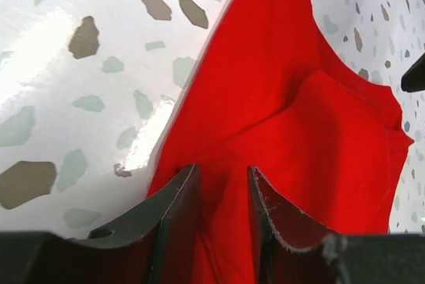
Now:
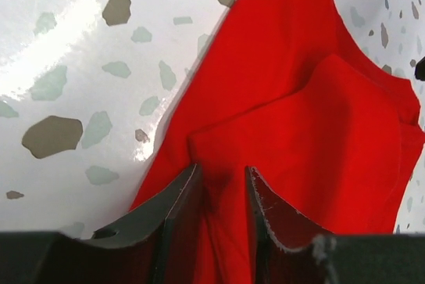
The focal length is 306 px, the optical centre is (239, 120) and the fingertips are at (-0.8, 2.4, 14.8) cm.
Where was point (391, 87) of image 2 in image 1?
[374, 96]
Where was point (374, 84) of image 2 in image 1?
[361, 97]
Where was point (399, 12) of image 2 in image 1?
[370, 15]
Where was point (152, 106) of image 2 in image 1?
[130, 137]
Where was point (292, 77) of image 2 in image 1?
[280, 95]
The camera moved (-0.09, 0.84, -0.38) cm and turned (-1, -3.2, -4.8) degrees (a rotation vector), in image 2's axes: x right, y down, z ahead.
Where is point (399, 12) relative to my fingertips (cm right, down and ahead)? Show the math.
In image 1: (370, 15)
Lens distortion: small
Corrected for the turn = (370, 15) rotated by (1, 3.2, 4.8) degrees = (401, 19)
Shift in y = 19 - 12 = 7 px, too small to triangulate
Estimated depth ~ 29.7 cm
Right of the camera ~ 15.8 cm
Down from the camera ~ -10.7 cm
Offset = (right, down, depth) - fingertips = (15.8, -10.7, 29.7) - (-0.8, 2.4, 14.8) = (16.6, -13.1, 14.9) cm
Is that point where the fingertips would close? no
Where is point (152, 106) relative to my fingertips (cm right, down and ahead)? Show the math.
In image 1: (130, 137)
Lens distortion: small
Corrected for the turn = (130, 137) rotated by (1, 3.2, 4.8) degrees = (148, 123)
Shift in y = 123 - 106 = 17 px
Pixels from centre = 123 - 120 = 3 px
Depth = (focal length * move down - pixels from centre * move ahead) / shift = (306 * 0.84 - 3 * (-0.38)) / 17 = (257.04 - (-1.14)) / 17 = 258.18 / 17 = 15.2 cm
Right of the camera = (x - centre x) * depth / focal length = (152 - 239) * 15.2 / 306 = -4.3 cm
Down from the camera = (y - centre y) * depth / focal length = (106 - 120) * 15.2 / 306 = -0.7 cm
Offset = (right, down, depth) - fingertips = (-4.3, -0.7, 15.2) - (-0.8, 2.4, 14.8) = (-3.5, -3.1, 0.4) cm
Is that point where the fingertips would close? no
